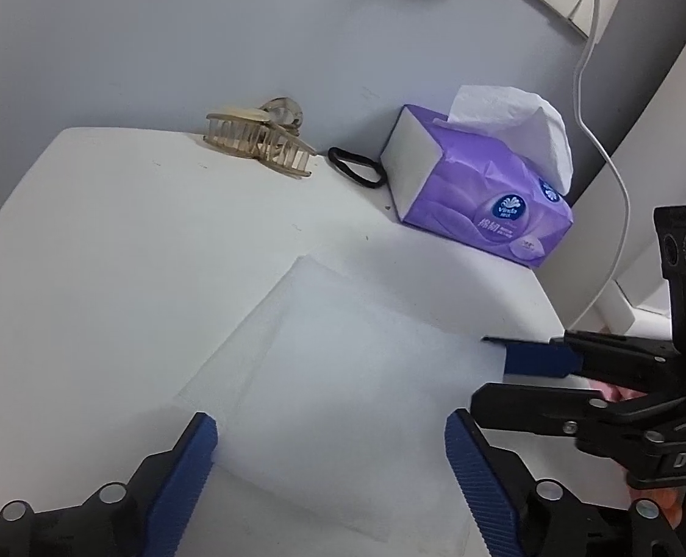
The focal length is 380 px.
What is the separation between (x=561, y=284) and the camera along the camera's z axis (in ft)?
1.093

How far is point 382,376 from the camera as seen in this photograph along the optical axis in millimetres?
153

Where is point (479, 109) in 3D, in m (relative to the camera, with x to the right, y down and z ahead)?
(0.089, -0.112, 0.217)

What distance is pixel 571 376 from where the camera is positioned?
0.200m

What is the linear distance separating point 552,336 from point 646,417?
14.6 centimetres

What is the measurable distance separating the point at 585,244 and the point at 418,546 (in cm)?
32.6

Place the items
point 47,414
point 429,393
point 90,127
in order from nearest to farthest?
1. point 47,414
2. point 429,393
3. point 90,127

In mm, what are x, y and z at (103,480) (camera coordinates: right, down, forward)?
(-73, 60, 85)

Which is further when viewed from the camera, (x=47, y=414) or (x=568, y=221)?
(x=568, y=221)

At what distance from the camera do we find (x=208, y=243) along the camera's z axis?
0.170 m

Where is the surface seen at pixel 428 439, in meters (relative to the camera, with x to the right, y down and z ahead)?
(0.035, 0.064, 0.139)

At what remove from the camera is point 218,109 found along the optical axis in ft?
0.774

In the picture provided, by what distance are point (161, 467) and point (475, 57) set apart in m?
0.311

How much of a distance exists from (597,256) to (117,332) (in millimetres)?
373

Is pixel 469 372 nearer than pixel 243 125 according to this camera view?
Yes

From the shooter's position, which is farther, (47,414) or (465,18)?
(465,18)

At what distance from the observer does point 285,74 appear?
23.2cm

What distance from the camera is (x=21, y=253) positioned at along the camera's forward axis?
124 mm

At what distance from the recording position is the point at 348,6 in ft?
0.661

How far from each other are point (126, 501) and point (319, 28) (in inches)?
10.45

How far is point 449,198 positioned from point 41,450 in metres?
0.240

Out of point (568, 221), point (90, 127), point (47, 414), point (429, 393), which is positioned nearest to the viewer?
point (47, 414)

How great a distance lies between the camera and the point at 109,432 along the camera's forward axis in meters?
0.096
